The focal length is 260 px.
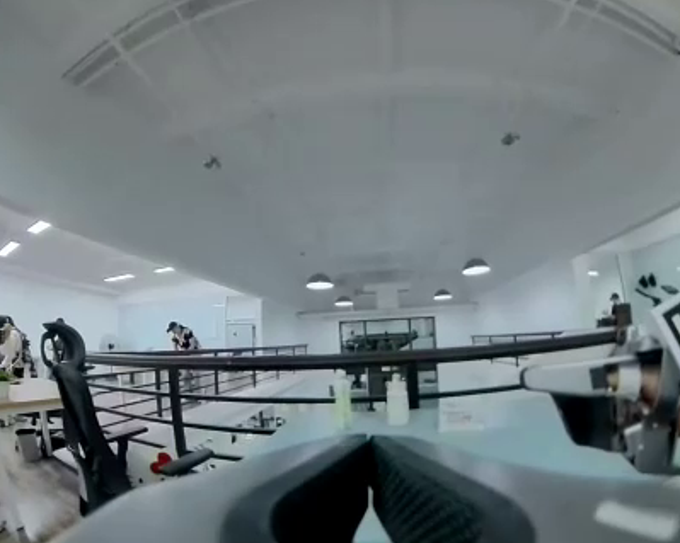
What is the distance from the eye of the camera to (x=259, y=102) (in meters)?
2.67

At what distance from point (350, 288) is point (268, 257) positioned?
2.82 meters

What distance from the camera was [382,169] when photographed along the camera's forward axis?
385.2cm

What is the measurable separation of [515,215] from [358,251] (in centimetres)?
374.3

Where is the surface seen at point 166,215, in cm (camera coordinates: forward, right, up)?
(315.9, -231.6, 80.1)

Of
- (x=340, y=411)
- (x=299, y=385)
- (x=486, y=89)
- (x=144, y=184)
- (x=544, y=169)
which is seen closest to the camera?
(x=340, y=411)

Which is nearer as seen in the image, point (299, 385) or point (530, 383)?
point (530, 383)

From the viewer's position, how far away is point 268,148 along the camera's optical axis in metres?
3.38

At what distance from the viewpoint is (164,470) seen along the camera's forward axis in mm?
682

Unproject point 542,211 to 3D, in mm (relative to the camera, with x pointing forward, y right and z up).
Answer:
(3840, 3593, 1198)

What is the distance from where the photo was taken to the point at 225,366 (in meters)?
1.33

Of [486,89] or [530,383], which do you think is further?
[486,89]

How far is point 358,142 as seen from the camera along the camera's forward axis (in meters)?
3.32

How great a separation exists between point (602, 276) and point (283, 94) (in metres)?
5.77

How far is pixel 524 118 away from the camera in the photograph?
8.436ft

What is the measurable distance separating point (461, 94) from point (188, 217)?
3834mm

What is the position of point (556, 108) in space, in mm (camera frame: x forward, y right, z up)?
(2273, 2506, 2096)

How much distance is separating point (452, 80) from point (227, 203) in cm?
368.1

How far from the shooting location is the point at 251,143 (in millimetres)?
3254

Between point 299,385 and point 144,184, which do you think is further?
point 299,385

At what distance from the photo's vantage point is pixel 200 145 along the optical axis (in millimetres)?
3113

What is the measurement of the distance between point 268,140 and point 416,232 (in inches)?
144.89

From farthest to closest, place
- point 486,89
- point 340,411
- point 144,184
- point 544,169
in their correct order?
point 544,169
point 144,184
point 486,89
point 340,411
